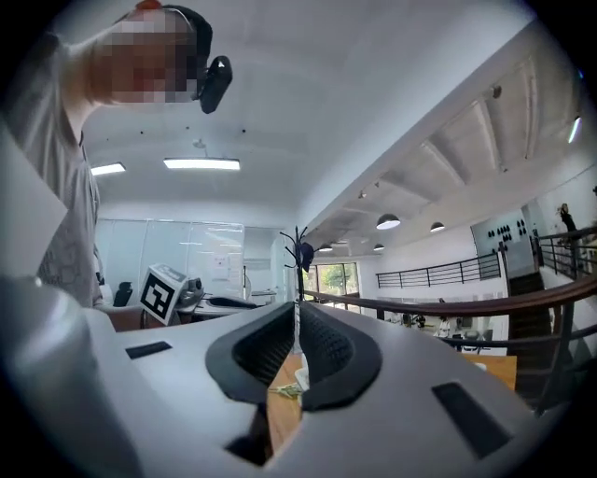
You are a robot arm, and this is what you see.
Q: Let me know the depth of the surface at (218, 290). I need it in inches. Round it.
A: Somewhere near 93 inches.
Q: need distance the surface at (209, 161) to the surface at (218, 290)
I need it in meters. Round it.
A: Somewhere around 2.24 meters.
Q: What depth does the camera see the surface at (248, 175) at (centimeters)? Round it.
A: Close to 309 centimeters.
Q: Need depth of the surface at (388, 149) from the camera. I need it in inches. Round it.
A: Estimated at 37 inches.
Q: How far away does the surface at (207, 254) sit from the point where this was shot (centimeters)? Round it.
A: Somewhere near 249 centimeters.
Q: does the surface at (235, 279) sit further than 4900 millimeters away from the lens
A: No.
